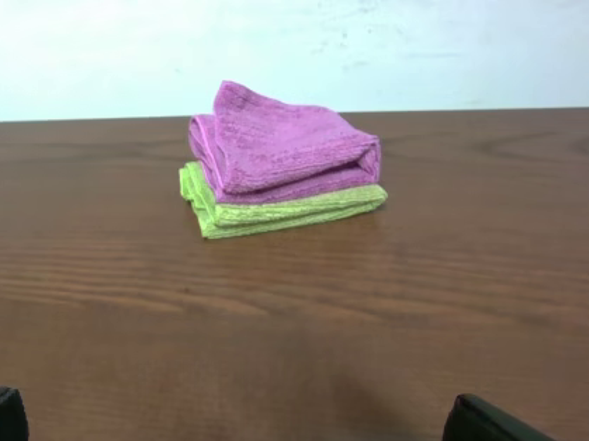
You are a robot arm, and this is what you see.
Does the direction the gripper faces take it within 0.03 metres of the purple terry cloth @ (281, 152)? Nope
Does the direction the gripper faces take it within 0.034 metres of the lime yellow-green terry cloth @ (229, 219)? Nope
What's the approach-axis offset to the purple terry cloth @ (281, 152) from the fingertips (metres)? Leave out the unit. 0.297
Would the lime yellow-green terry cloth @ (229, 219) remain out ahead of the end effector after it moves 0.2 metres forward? Yep
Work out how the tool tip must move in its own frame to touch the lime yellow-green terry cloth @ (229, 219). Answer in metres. left 0.001, down 0.066 and forward 0.274
